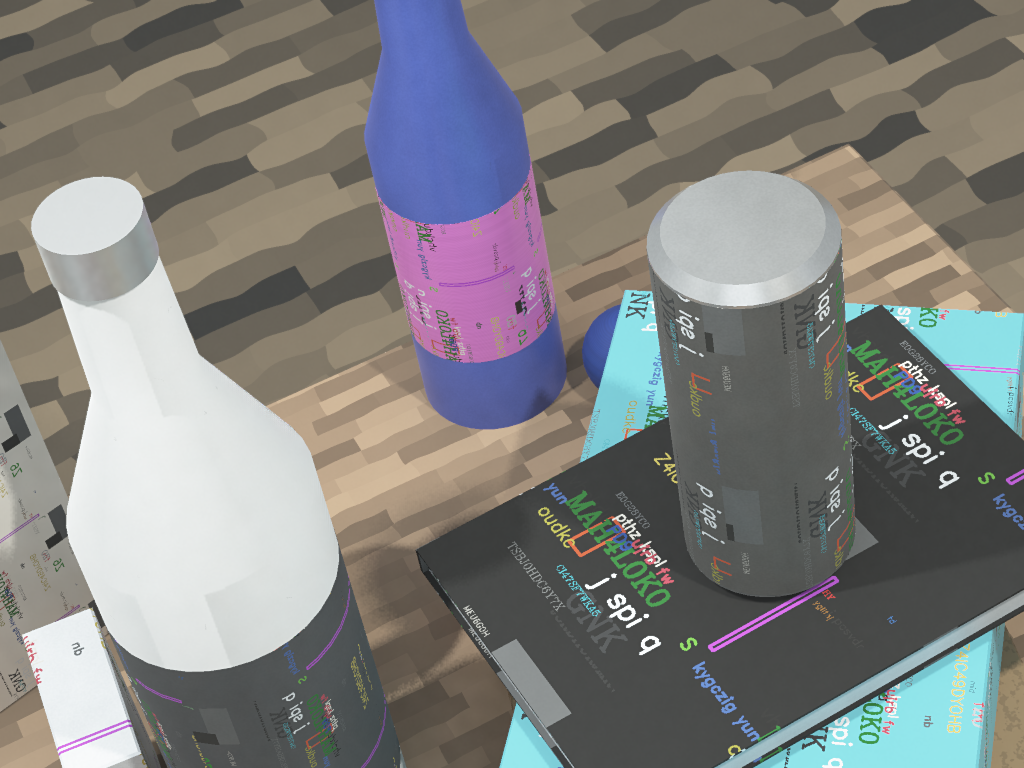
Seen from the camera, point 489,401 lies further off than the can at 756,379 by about 300 millimeters.
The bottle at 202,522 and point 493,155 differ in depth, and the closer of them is the bottle at 202,522.
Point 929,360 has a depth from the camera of 769 millimeters.
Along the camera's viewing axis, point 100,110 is 2099 millimeters out.
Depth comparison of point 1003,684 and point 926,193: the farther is point 926,193.
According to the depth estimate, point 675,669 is 698 millimeters from the camera.
